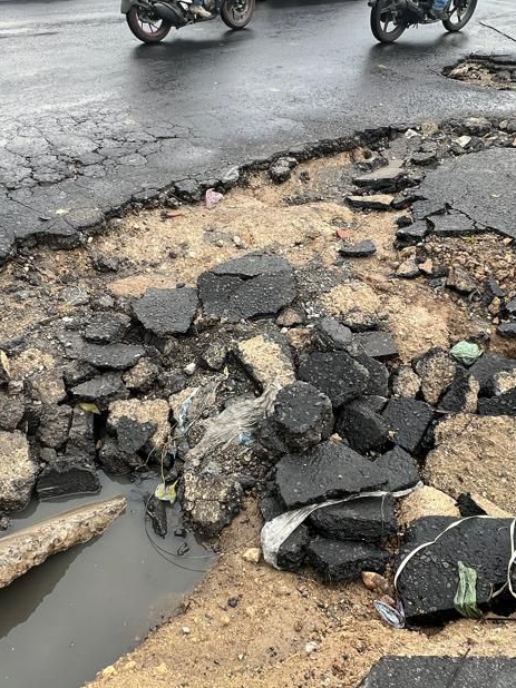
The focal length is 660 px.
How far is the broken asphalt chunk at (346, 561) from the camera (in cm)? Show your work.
Opposite edges: (304, 552), (388, 562)
Real size ≈ 27.2 cm
Apparent size = √((388 − 304)² + (562 − 552)²) = 85 px
Depth = focal length × real size ÷ apparent size = 660 × 27.2 ÷ 85 = 211.2 cm
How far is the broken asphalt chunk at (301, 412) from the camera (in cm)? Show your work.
Opposite edges: (284, 387), (318, 443)
Real size ≈ 23.4 cm
Apparent size = √((318 − 284)² + (443 − 387)²) = 66 px
Depth = focal length × real size ÷ apparent size = 660 × 23.4 ÷ 66 = 234.0 cm
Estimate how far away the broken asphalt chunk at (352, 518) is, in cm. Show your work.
Opposite edges: (307, 522), (395, 515)
Real size ≈ 29.1 cm
Apparent size = √((395 − 307)² + (522 − 515)²) = 88 px
Depth = focal length × real size ÷ apparent size = 660 × 29.1 ÷ 88 = 218.2 cm
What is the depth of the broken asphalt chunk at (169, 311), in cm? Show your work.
Opposite edges: (132, 311), (197, 311)
Real size ≈ 30.8 cm
Apparent size = 197 − 132 = 65 px
Depth = focal length × real size ÷ apparent size = 660 × 30.8 ÷ 65 = 312.7 cm
